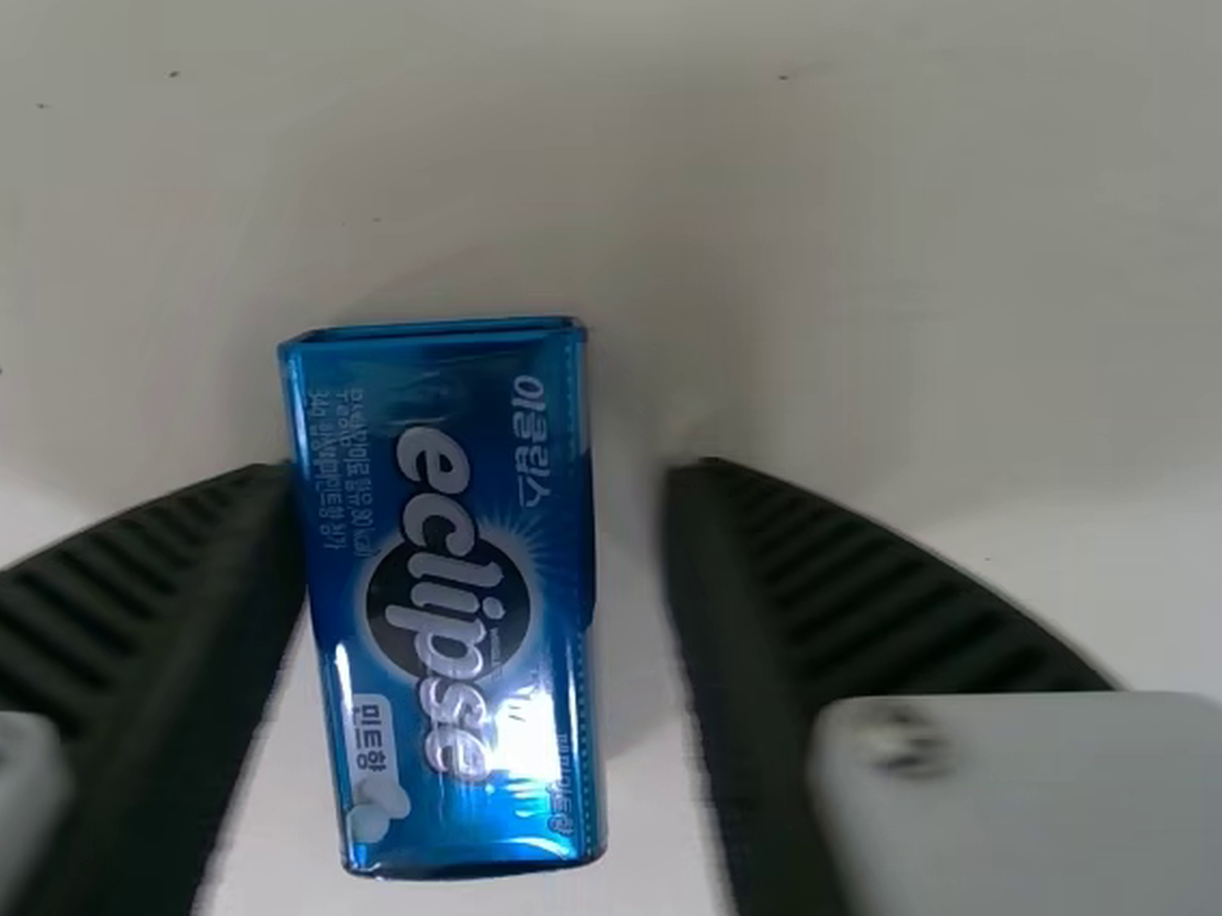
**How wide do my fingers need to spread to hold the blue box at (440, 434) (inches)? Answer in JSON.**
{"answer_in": 1.4}

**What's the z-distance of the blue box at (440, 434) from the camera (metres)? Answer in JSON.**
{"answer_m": 0.104}

